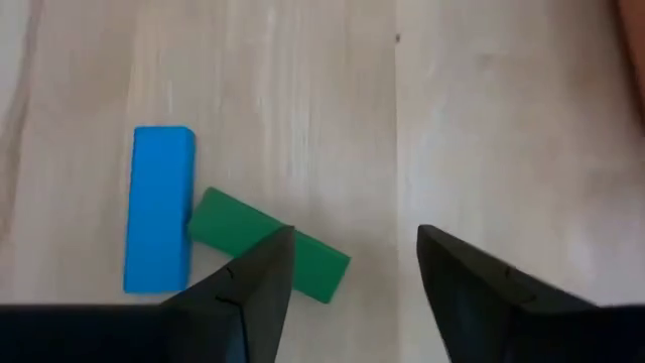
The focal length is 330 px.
With respect to the gripper tips, the lateral displacement of the green bar block is 5.3 cm to the left.
From the hand's current position, the blue bar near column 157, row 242 is to the left.
Along the tool axis, the green bar block sits beyond the tool tip by 3.4 cm.
